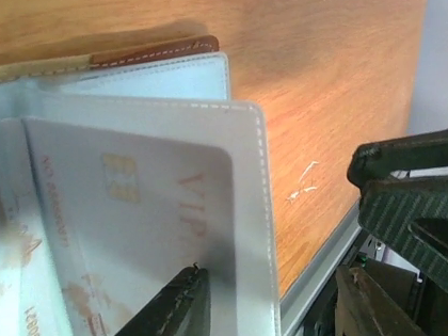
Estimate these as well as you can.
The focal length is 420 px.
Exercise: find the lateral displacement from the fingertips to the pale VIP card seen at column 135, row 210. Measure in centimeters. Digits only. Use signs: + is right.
-3.0
